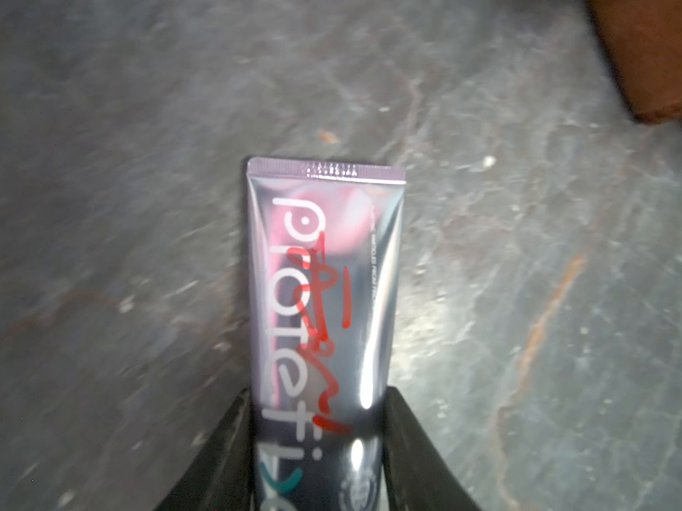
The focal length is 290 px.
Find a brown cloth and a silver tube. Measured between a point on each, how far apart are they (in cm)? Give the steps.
Brown cloth: pixel (649, 33), depth ≈ 11.3 cm
Silver tube: pixel (325, 210), depth ≈ 9.8 cm
Offset across the image ≈ 14.6 cm
Depth offset = 11.3 − 9.8 = 1.5 cm
Distance = √(offset across the image² + depth offset²) = √(14.6² + 1.5²) = 14.7 cm
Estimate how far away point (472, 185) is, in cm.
11.2
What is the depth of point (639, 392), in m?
0.124
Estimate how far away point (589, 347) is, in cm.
12.0
